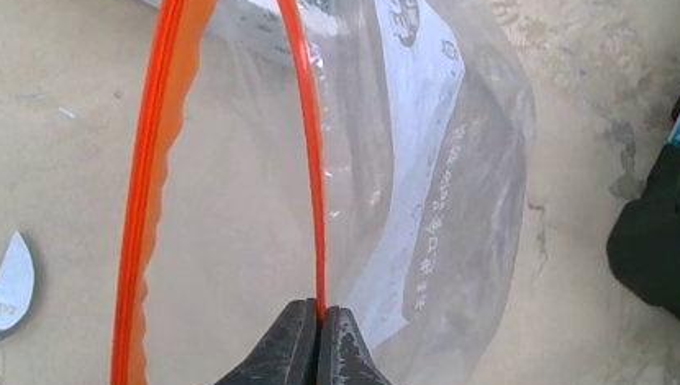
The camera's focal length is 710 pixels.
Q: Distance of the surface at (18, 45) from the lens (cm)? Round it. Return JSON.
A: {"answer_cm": 36}
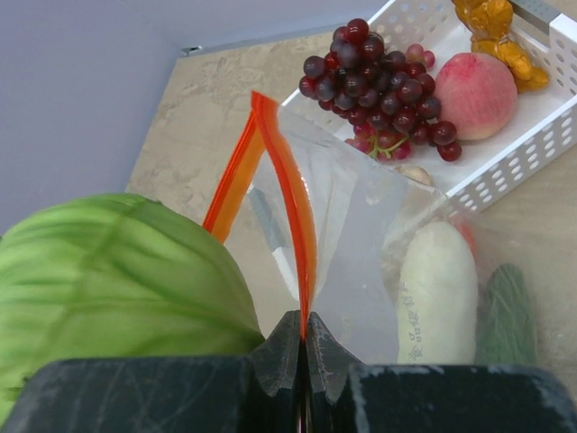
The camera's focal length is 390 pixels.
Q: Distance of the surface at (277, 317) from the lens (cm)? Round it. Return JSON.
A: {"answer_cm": 45}
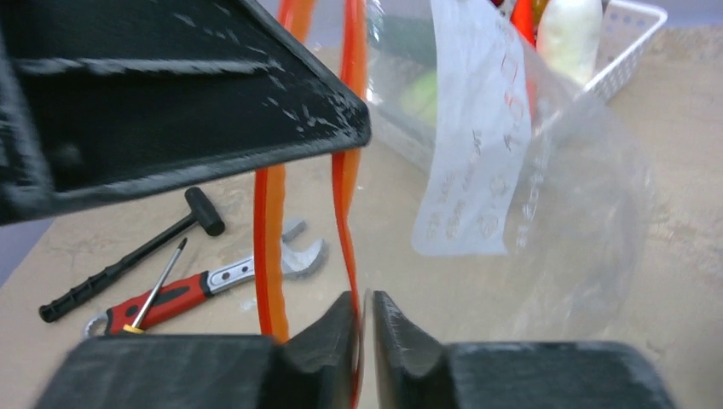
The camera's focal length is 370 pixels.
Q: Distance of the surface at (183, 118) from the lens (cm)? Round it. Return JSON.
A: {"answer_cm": 8}
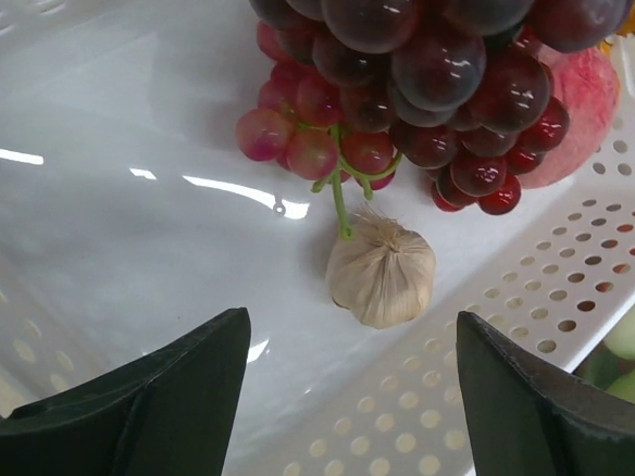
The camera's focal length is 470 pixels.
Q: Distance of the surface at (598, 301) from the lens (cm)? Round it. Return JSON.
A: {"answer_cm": 20}
